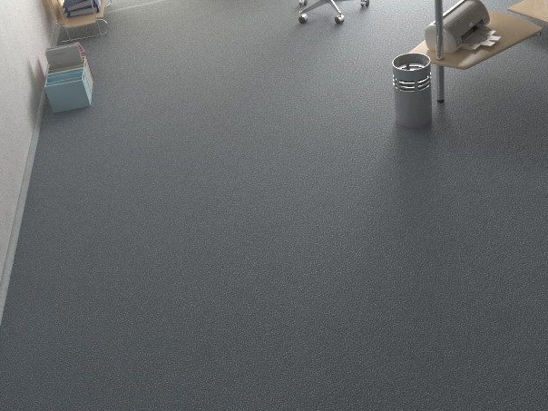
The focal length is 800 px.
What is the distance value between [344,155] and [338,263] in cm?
90

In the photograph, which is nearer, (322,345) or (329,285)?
(322,345)

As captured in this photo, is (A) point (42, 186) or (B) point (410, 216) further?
(A) point (42, 186)

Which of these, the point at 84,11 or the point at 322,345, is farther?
the point at 84,11

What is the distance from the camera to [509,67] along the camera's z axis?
495 cm

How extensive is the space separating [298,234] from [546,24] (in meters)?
2.60

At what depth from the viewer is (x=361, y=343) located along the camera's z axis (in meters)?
3.29

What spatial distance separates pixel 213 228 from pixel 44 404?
3.98ft

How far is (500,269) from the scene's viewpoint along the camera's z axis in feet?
11.6

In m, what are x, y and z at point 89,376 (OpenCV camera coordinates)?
(-0.76, 0.71, 3.35)

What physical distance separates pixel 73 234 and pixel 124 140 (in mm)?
901

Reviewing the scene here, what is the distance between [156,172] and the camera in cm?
454

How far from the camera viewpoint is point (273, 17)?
19.9ft

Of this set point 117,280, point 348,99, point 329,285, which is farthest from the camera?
point 348,99

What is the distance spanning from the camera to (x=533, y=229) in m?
3.70

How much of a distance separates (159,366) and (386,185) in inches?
60.1

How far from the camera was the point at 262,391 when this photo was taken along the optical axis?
3159 mm

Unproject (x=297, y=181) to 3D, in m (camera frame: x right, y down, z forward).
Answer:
(0.12, -0.13, 4.28)

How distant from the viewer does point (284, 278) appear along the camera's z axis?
12.0 feet

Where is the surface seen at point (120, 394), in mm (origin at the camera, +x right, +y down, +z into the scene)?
(-617, 758, 3252)

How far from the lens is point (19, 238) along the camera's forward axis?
422 centimetres

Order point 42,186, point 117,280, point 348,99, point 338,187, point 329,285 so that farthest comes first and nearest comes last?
point 348,99 > point 42,186 > point 338,187 > point 117,280 > point 329,285

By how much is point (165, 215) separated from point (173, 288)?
1.91ft
